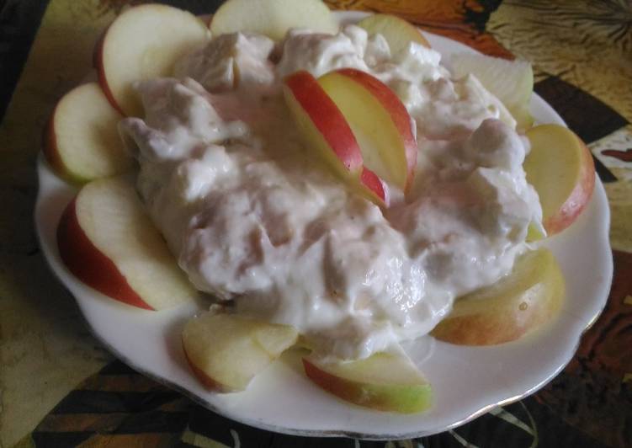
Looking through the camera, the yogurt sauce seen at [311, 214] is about 39.1 cm away.
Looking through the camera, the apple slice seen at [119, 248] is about 38.1 cm away.
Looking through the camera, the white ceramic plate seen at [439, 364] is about 38.6 cm away.
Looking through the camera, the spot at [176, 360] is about 36.7 cm away.
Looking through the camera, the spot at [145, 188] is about 40.7 cm away.
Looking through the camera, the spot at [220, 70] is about 43.9 cm away.
